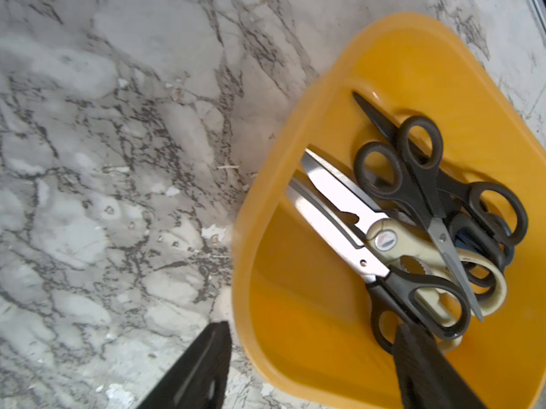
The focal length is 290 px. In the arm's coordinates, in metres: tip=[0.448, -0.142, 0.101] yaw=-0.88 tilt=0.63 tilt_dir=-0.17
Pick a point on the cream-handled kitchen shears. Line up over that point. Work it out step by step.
Cream-handled kitchen shears: at (384, 240)
Spot straight below the gripper: (241, 257)
Gap right in the picture ≈ 0.075 m
Gap up in the picture ≈ 0.008 m
Picture right, in the arm's axes = (cos(yaw), sin(yaw)) = (cos(-0.88), sin(-0.88)) = (0.637, -0.771)
Picture up, in the arm's axes = (-sin(yaw), cos(yaw)) = (0.771, 0.637)
Move = gap right × picture right + gap up × picture up = 0.075 × (0.637, -0.771) + 0.008 × (0.771, 0.637) = (0.054, -0.053) m
Target = tip + move = (0.448, -0.142) + (0.054, -0.053) = (0.502, -0.195) m
Distance to move = √(0.054² + (-0.053)²) = 0.076 m
Lined up to begin with (within 0.02 m)? 0.076 ≥ 0.02, so no
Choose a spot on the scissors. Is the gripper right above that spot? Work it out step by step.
Scissors: at (422, 196)
Spot straight below the gripper: (241, 257)
Gap right in the picture ≈ 0.097 m
Gap up in the picture ≈ 0.031 m
Picture right, in the arm's axes = (cos(yaw), sin(yaw)) = (cos(-0.88), sin(-0.88)) = (0.637, -0.771)
Picture up, in the arm's axes = (-sin(yaw), cos(yaw)) = (0.771, 0.637)
Move = gap right × picture right + gap up × picture up = 0.097 × (0.637, -0.771) + 0.031 × (0.771, 0.637) = (0.086, -0.055) m
Target = tip + move = (0.448, -0.142) + (0.086, -0.055) = (0.534, -0.197) m
Distance to move = √(0.086² + (-0.055)²) = 0.102 m
Lined up (within 0.02 m)? 0.102 ≥ 0.02, so no
